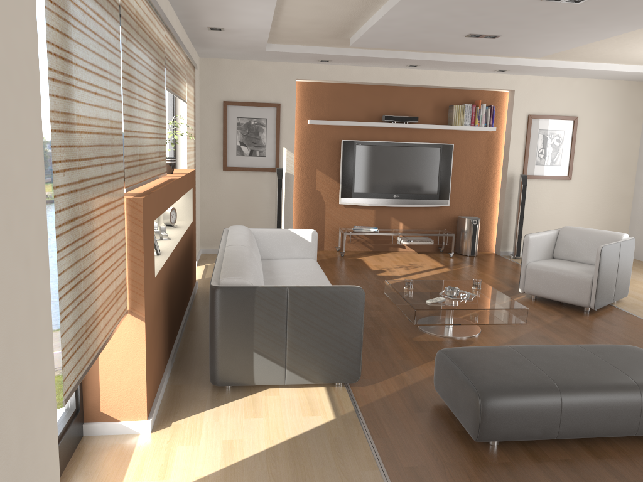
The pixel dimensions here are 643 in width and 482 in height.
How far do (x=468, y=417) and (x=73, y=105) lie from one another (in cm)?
228

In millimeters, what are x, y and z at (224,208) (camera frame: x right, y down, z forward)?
(-1284, -428, 7369)

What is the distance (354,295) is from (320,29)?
3232 mm

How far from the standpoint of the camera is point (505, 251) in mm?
7994

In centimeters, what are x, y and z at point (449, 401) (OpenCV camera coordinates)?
(71, 89, 308)

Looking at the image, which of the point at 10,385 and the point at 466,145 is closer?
the point at 10,385

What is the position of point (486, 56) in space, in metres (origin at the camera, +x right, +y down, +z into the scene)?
(1.99, -2.21, 6.68)

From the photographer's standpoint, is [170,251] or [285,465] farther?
[170,251]

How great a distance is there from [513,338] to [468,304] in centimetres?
52

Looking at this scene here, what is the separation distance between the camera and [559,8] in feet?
13.2

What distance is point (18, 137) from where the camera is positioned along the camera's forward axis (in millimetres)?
1442

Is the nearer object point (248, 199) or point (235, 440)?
point (235, 440)

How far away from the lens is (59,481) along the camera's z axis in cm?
179

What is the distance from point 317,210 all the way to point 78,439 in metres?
5.38

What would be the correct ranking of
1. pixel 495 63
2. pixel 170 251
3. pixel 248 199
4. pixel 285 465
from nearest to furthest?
pixel 285 465, pixel 170 251, pixel 495 63, pixel 248 199

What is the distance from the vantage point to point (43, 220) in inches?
63.9

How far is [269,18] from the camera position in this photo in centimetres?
468

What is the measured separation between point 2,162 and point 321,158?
6450 millimetres

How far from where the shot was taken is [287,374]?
334 cm

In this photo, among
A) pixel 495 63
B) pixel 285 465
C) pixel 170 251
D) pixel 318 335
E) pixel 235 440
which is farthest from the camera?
pixel 495 63

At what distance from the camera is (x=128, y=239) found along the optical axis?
2.68m

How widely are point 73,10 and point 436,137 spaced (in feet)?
21.4

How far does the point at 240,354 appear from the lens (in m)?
3.27
